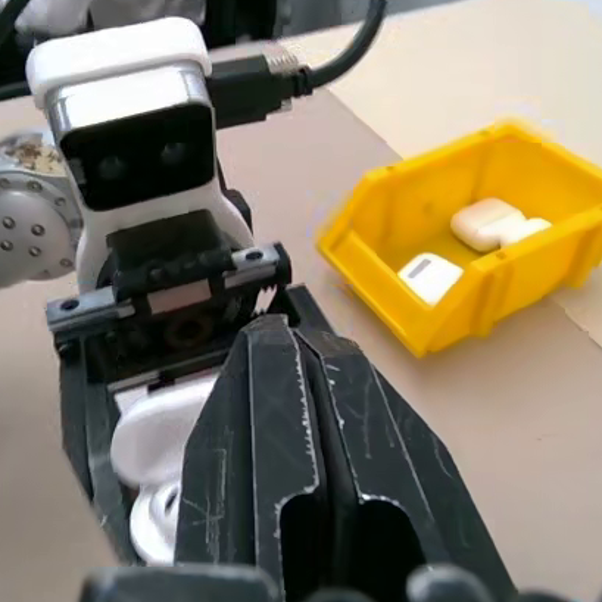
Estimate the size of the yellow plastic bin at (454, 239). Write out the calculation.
True size ≈ 18.2 cm
Edge pixels: (356, 291), (593, 166)
Size in pixels = √((593 − 356)² + (291 − 166)²) = 268 px
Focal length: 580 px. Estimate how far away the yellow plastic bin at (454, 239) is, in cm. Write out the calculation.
Distance = focal length × true size / size in pixels = 580 × 18.2 / 268 = 39.4 cm
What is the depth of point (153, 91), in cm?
13.9
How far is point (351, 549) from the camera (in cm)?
6.1
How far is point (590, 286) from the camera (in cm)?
40.2
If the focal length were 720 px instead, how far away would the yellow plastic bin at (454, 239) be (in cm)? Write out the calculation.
Distance = focal length × true size / size in pixels = 720 × 18.2 / 268 = 48.9 cm
